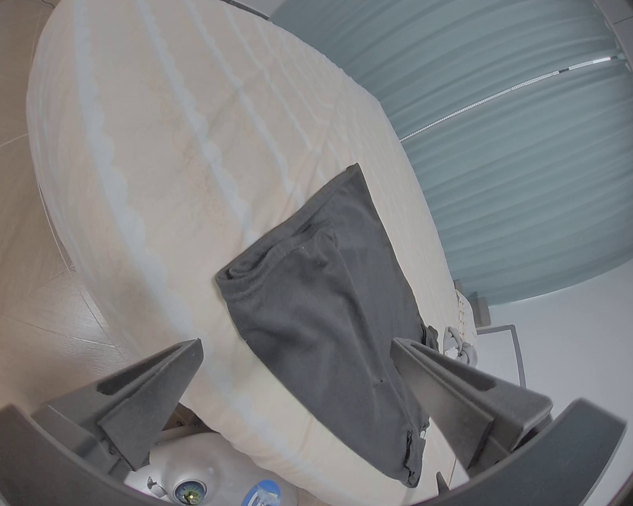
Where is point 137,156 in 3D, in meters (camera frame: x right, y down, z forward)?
(-0.112, -0.061, 0.092)

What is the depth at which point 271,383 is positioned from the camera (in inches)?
5.37

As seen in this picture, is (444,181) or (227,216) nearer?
(227,216)

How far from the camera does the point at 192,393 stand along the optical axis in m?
0.10

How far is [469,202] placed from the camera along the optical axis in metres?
1.39

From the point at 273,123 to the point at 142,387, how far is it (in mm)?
251

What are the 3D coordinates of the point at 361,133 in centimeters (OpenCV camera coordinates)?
(12.2, -30.4, 47.6)

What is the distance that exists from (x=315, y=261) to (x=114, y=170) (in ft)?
0.55

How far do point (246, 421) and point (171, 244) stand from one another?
13.5 centimetres

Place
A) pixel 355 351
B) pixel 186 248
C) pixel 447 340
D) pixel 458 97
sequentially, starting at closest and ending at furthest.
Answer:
pixel 186 248 < pixel 355 351 < pixel 447 340 < pixel 458 97

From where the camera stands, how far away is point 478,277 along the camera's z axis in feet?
5.43

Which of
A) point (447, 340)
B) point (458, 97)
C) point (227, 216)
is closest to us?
point (227, 216)

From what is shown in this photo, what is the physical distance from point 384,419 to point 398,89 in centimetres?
179.6

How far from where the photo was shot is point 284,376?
0.471ft

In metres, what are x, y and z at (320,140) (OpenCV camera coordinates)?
(0.008, -0.168, 0.281)

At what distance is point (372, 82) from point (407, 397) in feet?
5.99

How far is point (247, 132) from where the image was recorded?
0.17 meters

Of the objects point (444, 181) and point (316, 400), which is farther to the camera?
point (444, 181)

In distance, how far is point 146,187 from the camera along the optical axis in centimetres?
9.6

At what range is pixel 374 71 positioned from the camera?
1.20m

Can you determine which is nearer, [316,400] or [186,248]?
[186,248]

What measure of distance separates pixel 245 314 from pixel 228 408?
6.9 centimetres

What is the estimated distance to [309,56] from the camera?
15.35 inches
